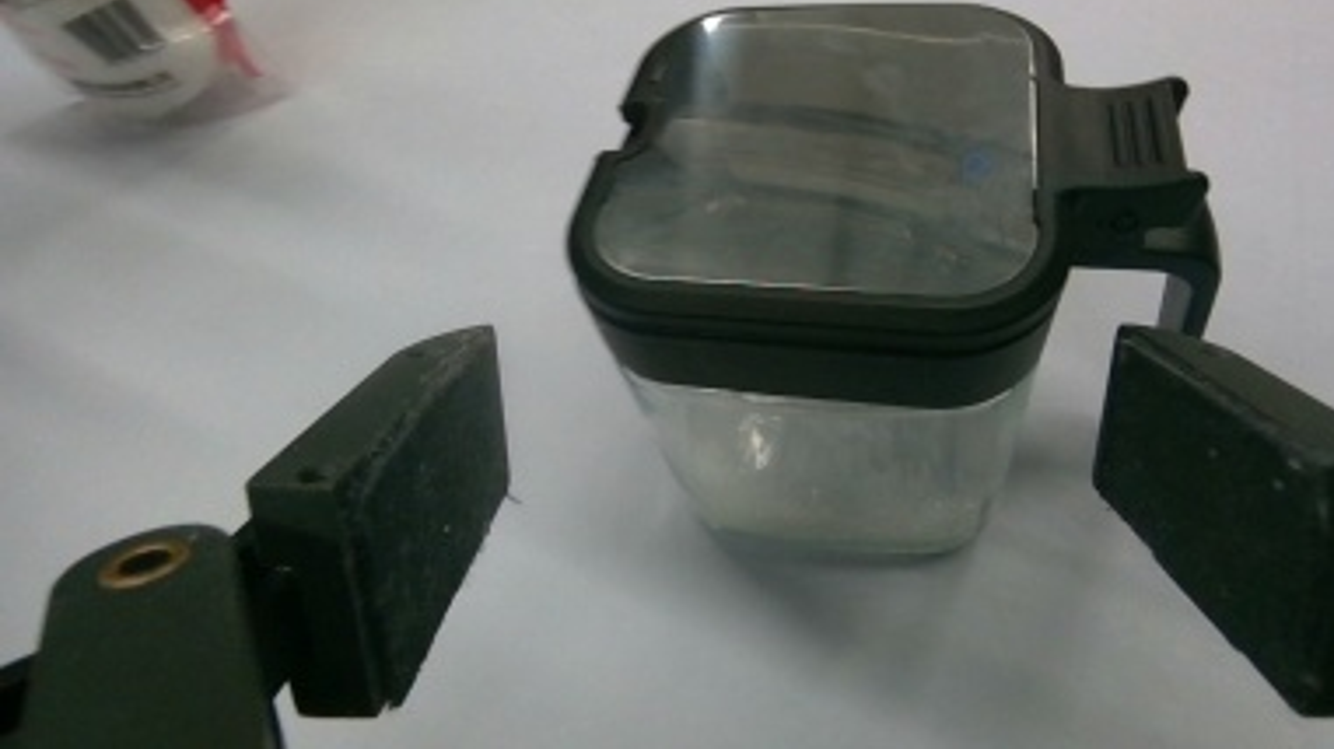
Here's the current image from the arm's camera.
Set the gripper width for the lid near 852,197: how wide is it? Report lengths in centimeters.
9.2cm.

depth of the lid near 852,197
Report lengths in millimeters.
113mm.

